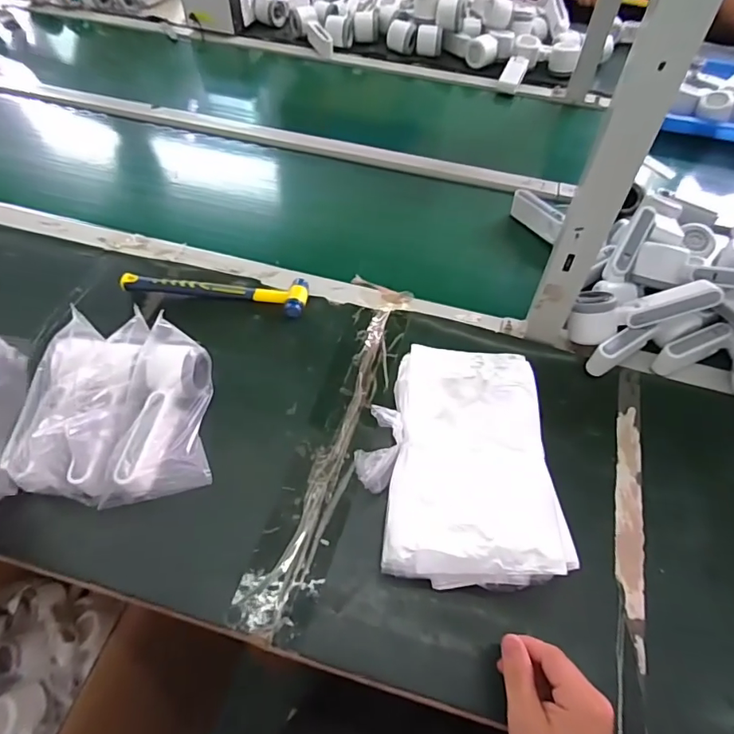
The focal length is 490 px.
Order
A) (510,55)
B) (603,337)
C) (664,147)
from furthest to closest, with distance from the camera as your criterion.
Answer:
(510,55) → (664,147) → (603,337)

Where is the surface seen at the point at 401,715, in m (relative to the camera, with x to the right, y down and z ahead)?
(0.038, 0.376, 0.533)

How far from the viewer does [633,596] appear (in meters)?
0.459

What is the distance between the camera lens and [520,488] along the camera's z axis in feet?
1.547

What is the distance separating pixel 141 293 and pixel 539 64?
99.6 cm

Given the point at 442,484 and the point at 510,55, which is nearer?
the point at 442,484

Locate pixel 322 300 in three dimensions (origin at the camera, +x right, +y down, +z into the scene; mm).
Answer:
(-60, -91, 672)

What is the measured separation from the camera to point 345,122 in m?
2.060

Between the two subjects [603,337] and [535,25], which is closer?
[603,337]

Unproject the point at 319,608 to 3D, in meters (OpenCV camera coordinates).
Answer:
(-0.043, 0.221, 0.454)

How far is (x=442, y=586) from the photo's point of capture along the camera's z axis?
0.459 m

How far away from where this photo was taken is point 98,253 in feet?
2.390

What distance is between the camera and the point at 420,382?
0.524 meters

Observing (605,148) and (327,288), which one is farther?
(327,288)

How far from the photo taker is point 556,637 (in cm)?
44.5

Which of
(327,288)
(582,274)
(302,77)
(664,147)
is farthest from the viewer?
(302,77)

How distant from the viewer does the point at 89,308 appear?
67.4 cm

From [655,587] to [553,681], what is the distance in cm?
32.7

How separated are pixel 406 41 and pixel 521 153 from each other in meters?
0.423

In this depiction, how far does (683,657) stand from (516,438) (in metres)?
0.355

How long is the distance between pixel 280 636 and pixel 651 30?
57.3cm

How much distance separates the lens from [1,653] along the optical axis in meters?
0.783

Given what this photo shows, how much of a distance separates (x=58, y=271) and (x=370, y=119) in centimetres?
167.1
